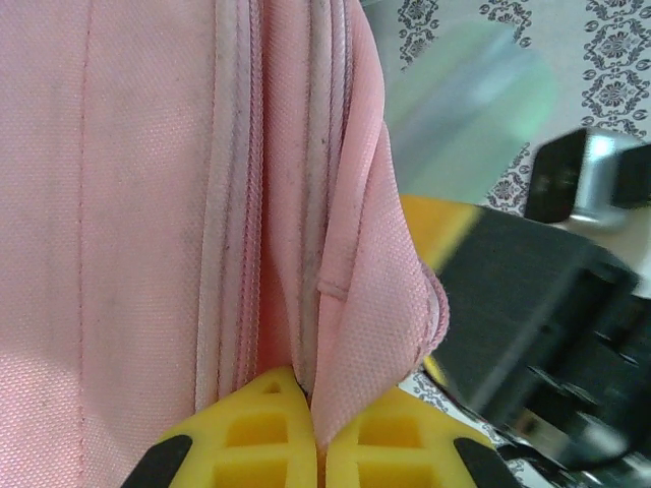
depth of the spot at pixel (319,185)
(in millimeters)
Roughly 84 mm.
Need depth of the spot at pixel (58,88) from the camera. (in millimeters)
Roughly 109 mm.
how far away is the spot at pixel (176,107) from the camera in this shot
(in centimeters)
Roughly 10 cm.
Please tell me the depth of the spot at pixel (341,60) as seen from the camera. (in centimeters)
Roughly 8 cm.
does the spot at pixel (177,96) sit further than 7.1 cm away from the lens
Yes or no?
Yes.
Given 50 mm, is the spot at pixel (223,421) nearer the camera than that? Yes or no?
No.
